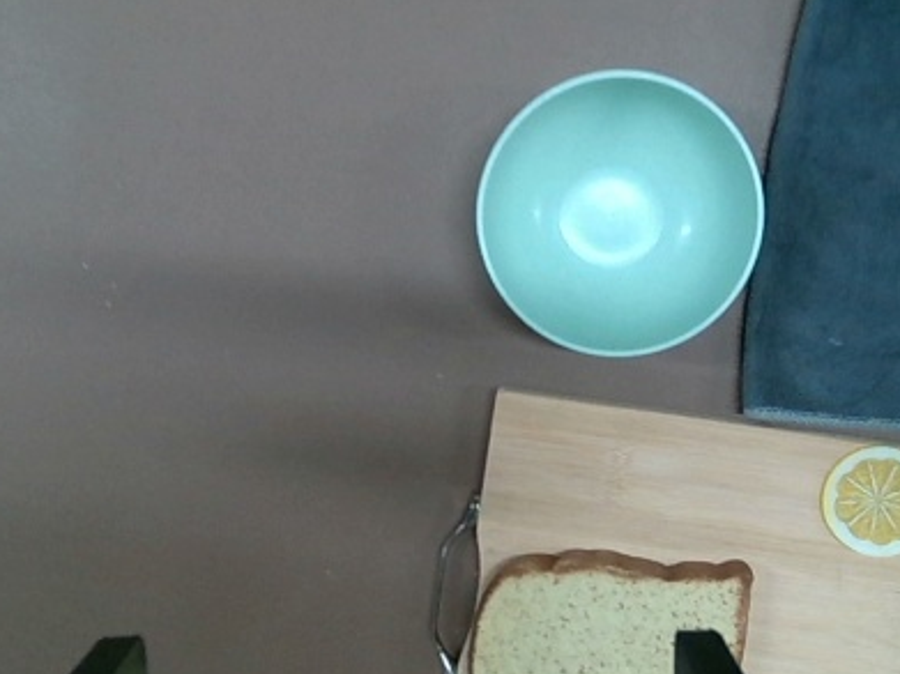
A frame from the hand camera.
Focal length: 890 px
Does the mint green bowl seen at <618, 192> need to be pushed right or left to be horizontally centred in the photo? -> left
If the goal is clearance from the wooden cutting board seen at <664, 488>, is the correct sideways move for the gripper right or left? -> left
Which direction in the image, down or up, should the slice be moved toward the wooden cutting board seen at <664, 488>? -> up
To line up with the slice, does the gripper go right or left? -> right
To reach the mint green bowl seen at <618, 192> in this image, which way should the wooden cutting board seen at <664, 488> go vertically? -> up
